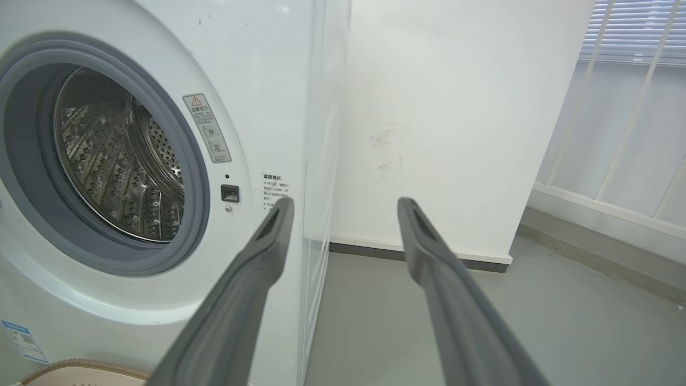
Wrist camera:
Prompt: Give me the depth of the point at [602, 359]. [cm] A rough figure will do.
Response: ~69 cm

Prompt: Give me the depth of the dark skirting near [486, 266]. [cm] A rough figure will do.
Response: ~102 cm

Prompt: Give me the depth of the point at [426, 165]. [cm] A rough figure will do.
Response: ~92 cm

Prompt: Give me the depth of the point at [386, 299]. [cm] A rough figure will do.
Response: ~85 cm

Prompt: Give me the depth of the point at [341, 298]. [cm] A rough figure will do.
Response: ~84 cm

Prompt: Give me the depth of the point at [131, 164]. [cm] A rough figure will do.
Response: ~67 cm

Prompt: I want to know how far the point at [613, 320] is from the camera. [cm] A rough figure will do.
Response: ~82 cm

Prompt: Find the distance between the dark skirting near [486, 266] and the point at [341, 298]. [cm] A rough figure will do.
Response: ~60 cm

